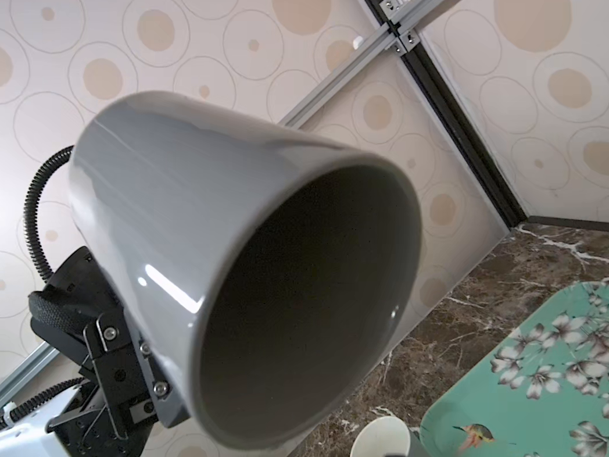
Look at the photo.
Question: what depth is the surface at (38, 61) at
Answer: 59.2 centimetres

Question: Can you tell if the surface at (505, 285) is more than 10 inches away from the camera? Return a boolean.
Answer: true

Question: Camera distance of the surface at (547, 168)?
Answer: 68.2 centimetres

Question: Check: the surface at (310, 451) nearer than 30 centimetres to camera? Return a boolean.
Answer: false

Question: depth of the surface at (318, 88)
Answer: 68.2 centimetres

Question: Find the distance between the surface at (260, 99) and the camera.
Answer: 68.5 centimetres

